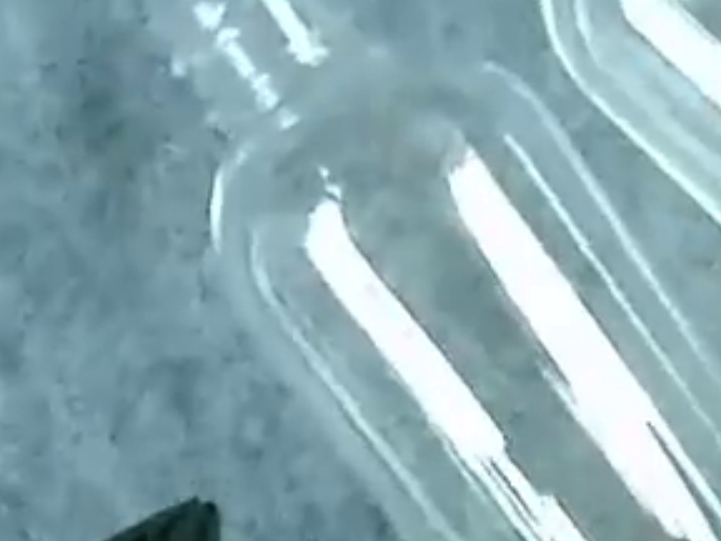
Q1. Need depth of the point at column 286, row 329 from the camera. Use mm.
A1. Approximately 147 millimetres

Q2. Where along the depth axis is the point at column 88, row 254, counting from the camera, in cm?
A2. Approximately 14.3 centimetres

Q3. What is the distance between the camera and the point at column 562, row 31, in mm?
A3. Approximately 147 millimetres

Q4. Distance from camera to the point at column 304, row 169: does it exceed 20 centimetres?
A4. No

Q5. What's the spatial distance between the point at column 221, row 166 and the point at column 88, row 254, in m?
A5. Approximately 0.020 metres

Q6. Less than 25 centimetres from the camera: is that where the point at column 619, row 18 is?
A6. Yes

